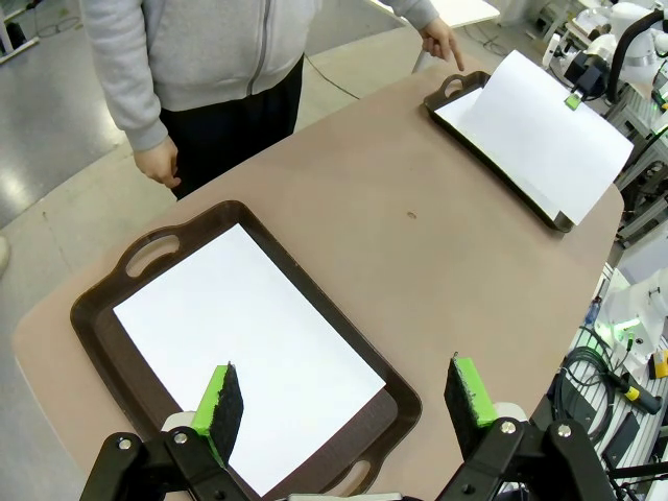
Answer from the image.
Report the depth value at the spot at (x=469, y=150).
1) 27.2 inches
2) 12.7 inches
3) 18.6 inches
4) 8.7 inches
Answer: 1
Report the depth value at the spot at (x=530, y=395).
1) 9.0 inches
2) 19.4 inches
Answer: 2
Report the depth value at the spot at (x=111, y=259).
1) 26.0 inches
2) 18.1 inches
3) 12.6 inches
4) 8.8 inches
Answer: 2
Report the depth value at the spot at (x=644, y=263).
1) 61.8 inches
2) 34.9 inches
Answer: 1
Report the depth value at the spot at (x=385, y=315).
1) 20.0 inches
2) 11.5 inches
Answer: 1
